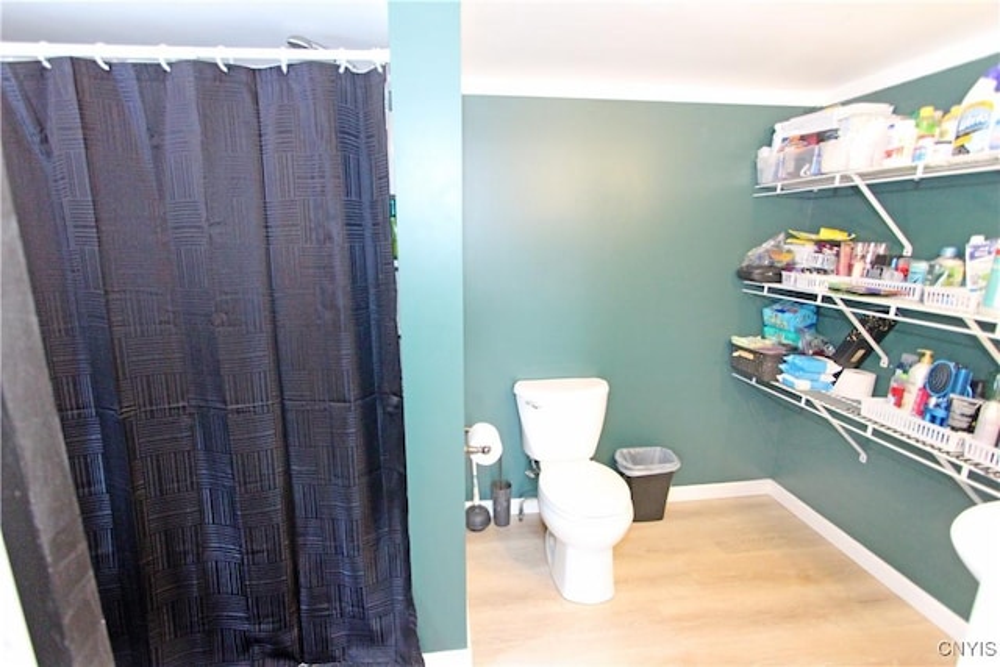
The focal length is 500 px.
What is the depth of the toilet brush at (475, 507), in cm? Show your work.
Edge pixels: (474, 462), (474, 532)
Actual span across the line of sight ~ 35.6 cm
Apparent span = 532 - 462 = 70 px
Depth = focal length * actual span / apparent span = 500 * 35.6 / 70 = 254.3 cm
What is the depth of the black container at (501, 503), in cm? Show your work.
Edge pixels: (500, 479), (503, 527)
Actual span across the line of sight ~ 24.5 cm
Apparent span = sqrt((503 - 500)**2 + (527 - 479)**2) = 48 px
Depth = focal length * actual span / apparent span = 500 * 24.5 / 48 = 255.2 cm
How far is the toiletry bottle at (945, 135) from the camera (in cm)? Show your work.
Edge pixels: (952, 106), (943, 159)
Actual span across the line of sight ~ 17.4 cm
Apparent span = sqrt((952 - 943)**2 + (159 - 106)**2) = 54 px
Depth = focal length * actual span / apparent span = 500 * 17.4 / 54 = 161.1 cm
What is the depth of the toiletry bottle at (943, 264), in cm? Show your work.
Edge pixels: (945, 246), (945, 287)
Actual span across the line of sight ~ 13.8 cm
Apparent span = 287 - 246 = 41 px
Depth = focal length * actual span / apparent span = 500 * 13.8 / 41 = 168.3 cm
